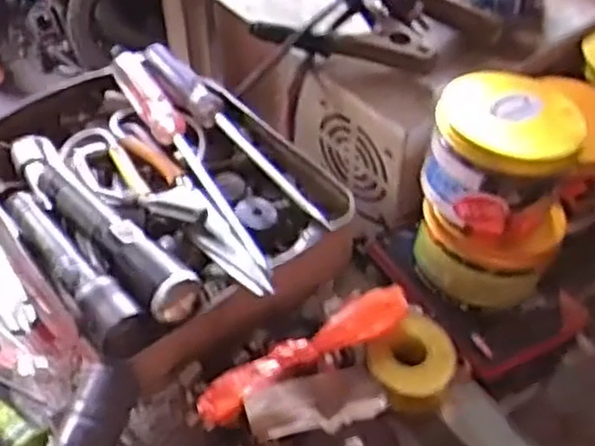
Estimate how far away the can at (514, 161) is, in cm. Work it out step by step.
Opposite edges: (428, 149), (583, 148)
Actual size ≈ 9.5 cm
Size in pixels = √((583 - 428)² + (149 - 148)²) = 155 px
Focal length ≈ 740 px
Depth = focal length × actual size / size in pixels = 740 × 9.5 / 155 = 45.4 cm
